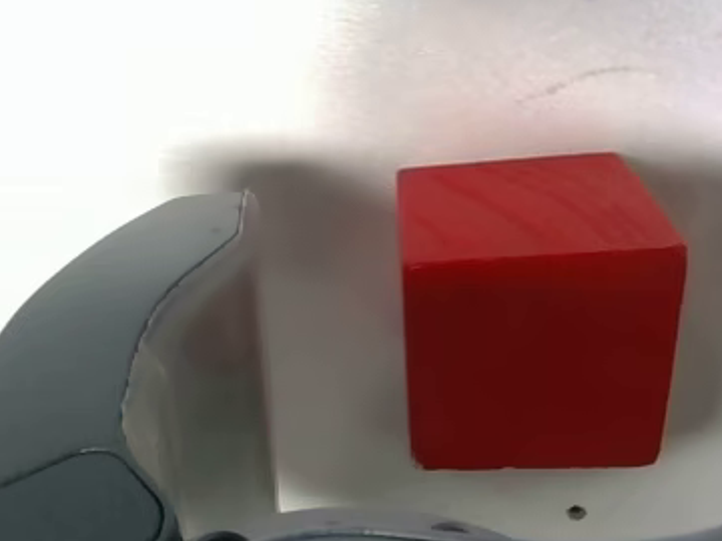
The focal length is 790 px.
(1) What's the depth to the red cube @ column 536, row 309?
Solution: Roughly 0.118 m
